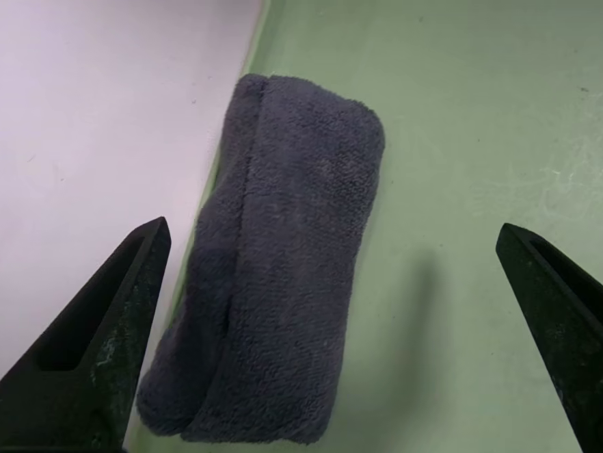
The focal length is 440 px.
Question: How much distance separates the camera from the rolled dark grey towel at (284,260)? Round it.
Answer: 5 inches

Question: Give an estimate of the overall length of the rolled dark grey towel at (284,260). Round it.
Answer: 5 inches

